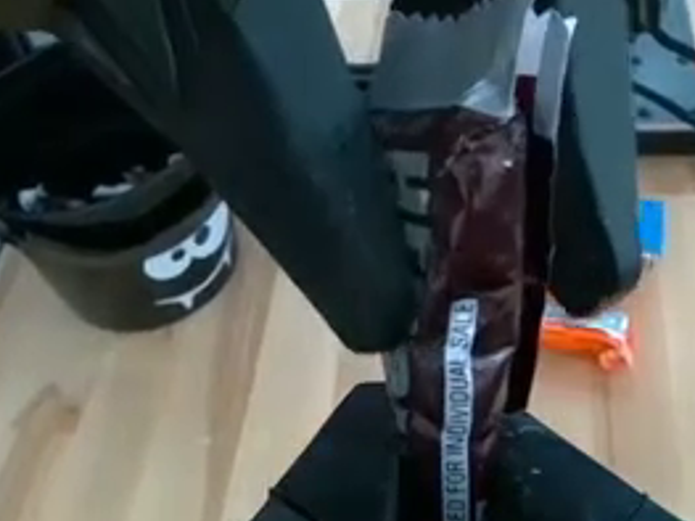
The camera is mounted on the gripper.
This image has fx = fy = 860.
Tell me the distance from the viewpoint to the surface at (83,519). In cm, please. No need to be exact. The camera is 42 centimetres from the surface at (83,519).
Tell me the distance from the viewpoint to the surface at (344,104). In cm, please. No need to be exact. The camera is 9 centimetres from the surface at (344,104).
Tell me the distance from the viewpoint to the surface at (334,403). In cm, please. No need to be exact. The camera is 45 centimetres from the surface at (334,403).
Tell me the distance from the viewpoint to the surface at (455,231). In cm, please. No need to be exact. The camera is 8 centimetres from the surface at (455,231).
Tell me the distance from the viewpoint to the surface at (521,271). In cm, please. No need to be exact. The camera is 9 centimetres from the surface at (521,271).
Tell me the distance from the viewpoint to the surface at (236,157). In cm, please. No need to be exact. The camera is 10 centimetres from the surface at (236,157).
